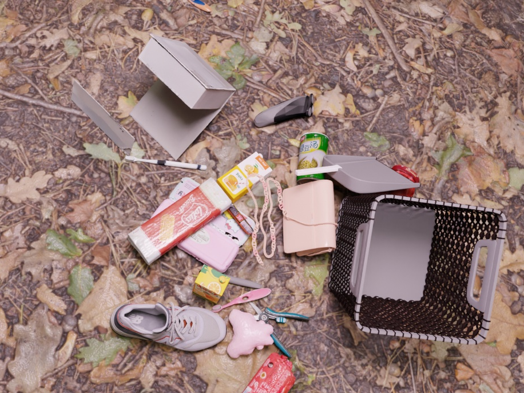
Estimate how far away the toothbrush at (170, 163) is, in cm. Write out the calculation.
Opposite edges: (124, 157), (206, 168)
Actual size across the view ≈ 19.0 cm
Size in the image = √((206 − 124)² + (168 − 157)²) = 83 px
Focal length ≈ 520 px
Distance from the camera = focal length × actual size ÷ size in the image = 520 × 19.0 ÷ 83 = 119.0 cm
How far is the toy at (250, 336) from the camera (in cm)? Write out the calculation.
Opposite edges: (236, 309), (236, 358)
Actual size across the view ≈ 10.0 cm
Size in the image = 358 − 309 = 49 px
Distance from the camera = focal length × actual size ÷ size in the image = 520 × 10.0 ÷ 49 = 106.1 cm
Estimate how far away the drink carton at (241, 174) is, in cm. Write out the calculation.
Opposite edges: (224, 192), (265, 161)
Actual size across the view ≈ 11.8 cm
Size in the image = √((265 − 224)² + (192 − 161)²) = 51 px
Distance from the camera = focal length × actual size ÷ size in the image = 520 × 11.8 ÷ 51 = 120.3 cm
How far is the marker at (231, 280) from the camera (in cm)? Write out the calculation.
Opposite edges: (199, 272), (262, 287)
Actual size across the view ≈ 13.9 cm
Size in the image = √((262 − 199)² + (287 − 272)²) = 65 px
Distance from the camera = focal length × actual size ÷ size in the image = 520 × 13.9 ÷ 65 = 111.2 cm
